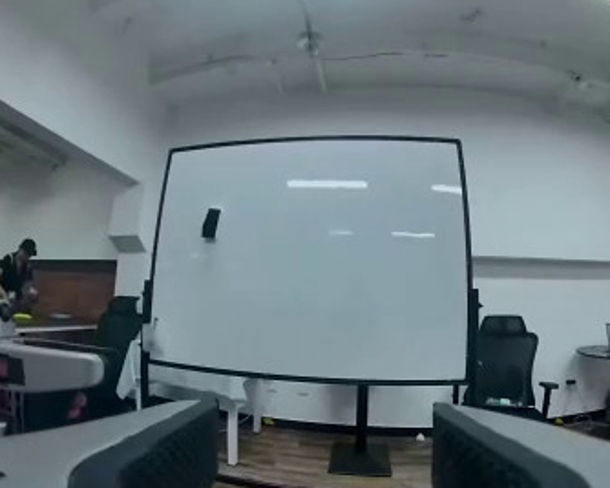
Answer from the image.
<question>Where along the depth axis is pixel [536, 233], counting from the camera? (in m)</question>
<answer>1.96 meters</answer>
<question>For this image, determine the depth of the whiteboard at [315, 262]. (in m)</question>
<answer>0.97 meters</answer>
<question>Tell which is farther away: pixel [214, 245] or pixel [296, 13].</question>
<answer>pixel [296, 13]</answer>
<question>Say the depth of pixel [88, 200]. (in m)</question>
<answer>2.96 meters</answer>
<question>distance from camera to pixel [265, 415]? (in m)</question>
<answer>2.18 meters</answer>
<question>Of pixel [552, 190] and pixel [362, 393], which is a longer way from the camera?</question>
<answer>pixel [552, 190]</answer>
